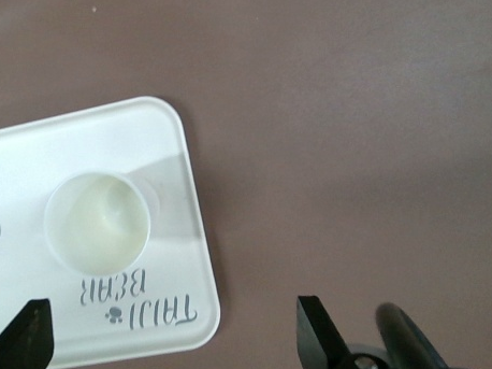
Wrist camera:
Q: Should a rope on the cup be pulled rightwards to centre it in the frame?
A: yes
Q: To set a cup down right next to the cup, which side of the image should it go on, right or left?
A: left
